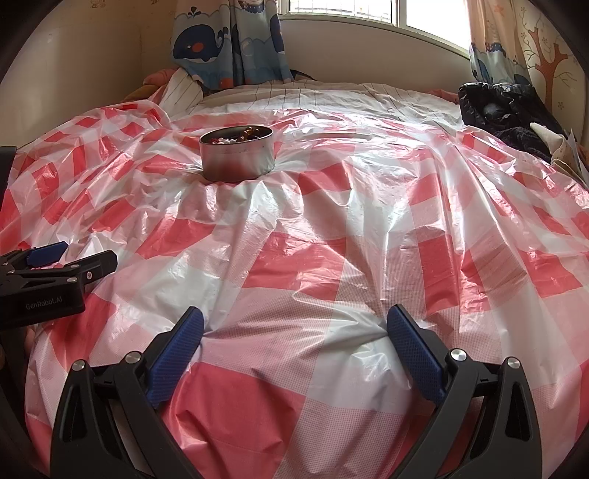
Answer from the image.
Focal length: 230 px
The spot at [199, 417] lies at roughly 6.9 cm from the camera.
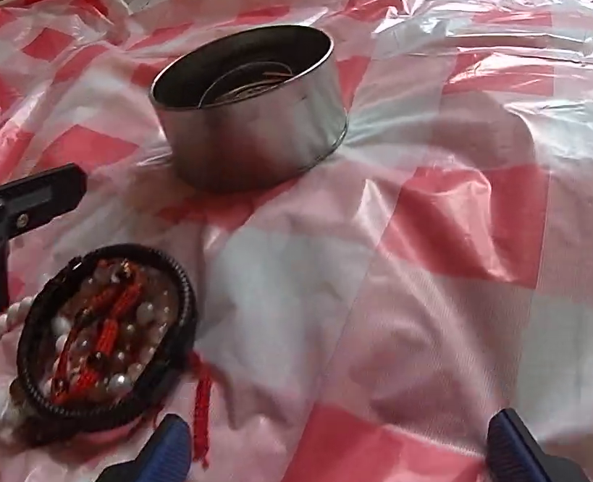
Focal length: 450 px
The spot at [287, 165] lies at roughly 20.8 cm from the camera.
